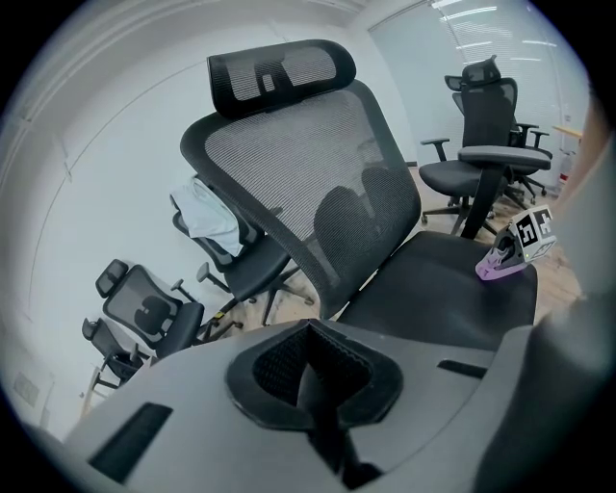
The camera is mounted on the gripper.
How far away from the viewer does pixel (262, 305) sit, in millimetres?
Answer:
Approx. 1285mm
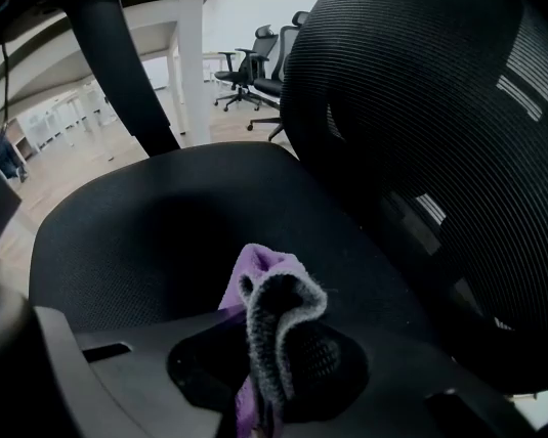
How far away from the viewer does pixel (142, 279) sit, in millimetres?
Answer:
Approx. 99mm
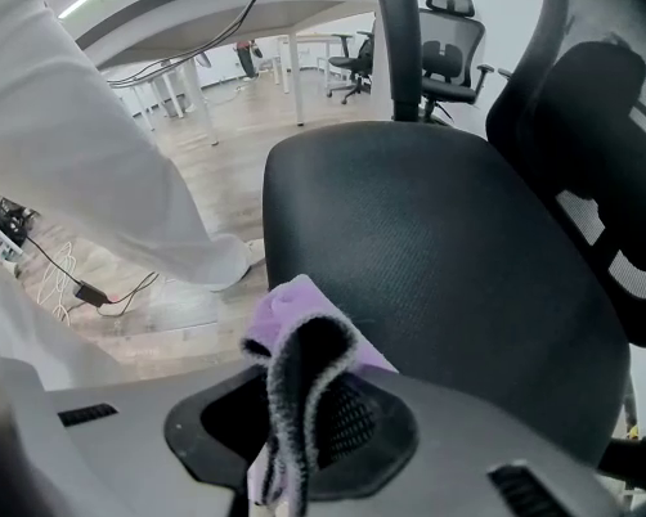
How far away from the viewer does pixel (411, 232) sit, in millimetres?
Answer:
Approx. 164mm
